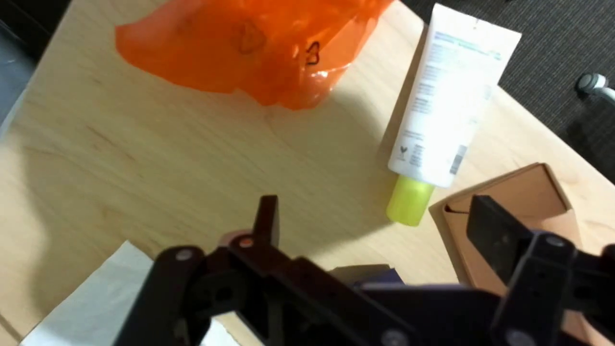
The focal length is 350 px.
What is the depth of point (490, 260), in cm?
14.2
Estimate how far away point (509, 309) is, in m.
0.077
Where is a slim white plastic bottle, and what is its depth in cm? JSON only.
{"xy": [444, 110], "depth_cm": 19.9}
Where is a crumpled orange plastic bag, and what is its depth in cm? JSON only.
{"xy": [249, 48], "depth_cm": 20.2}
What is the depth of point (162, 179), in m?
0.241
